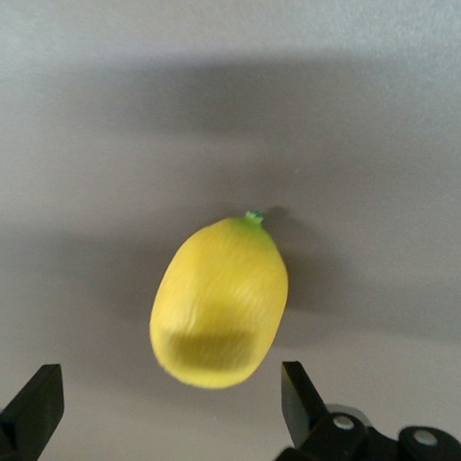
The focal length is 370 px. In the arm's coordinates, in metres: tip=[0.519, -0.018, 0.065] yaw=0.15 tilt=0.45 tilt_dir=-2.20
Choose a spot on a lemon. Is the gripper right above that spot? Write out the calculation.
Lemon: at (219, 303)
Where the gripper would land: (176, 360)
Error right in the image ≈ 0.018 m
Error up in the image ≈ 0.030 m
Image right, in the arm's axes = (cos(yaw), sin(yaw)) = (cos(0.15), sin(0.15)) = (0.989, 0.149)
Image up, in the arm's axes = (-sin(yaw), cos(yaw)) = (-0.149, 0.989)
Move = error right * image right + error up * image up = 0.018 * (0.989, 0.149) + 0.030 * (-0.149, 0.989) = (0.013, 0.032) m
New position = tip + move = (0.519, -0.018) + (0.013, 0.032) = (0.532, 0.014) m
Distance to move = sqrt(0.013^2 + 0.032^2) = 0.035 m
Lined up (within 0.02 m)? 0.035 >= 0.02, so no
